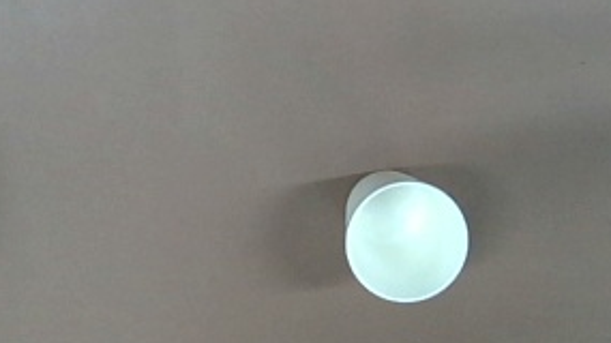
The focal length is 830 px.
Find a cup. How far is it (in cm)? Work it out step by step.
Pixel: (404, 228)
Edges: (407, 176), (407, 301)
Size in the image = 301 - 176 = 125 px
Physical size ≈ 7.7 cm
Depth = focal length · physical size / size in the image = 830 · 7.7 / 125 = 51.1 cm
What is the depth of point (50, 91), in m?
0.586
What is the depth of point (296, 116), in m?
0.589
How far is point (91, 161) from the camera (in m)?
0.593
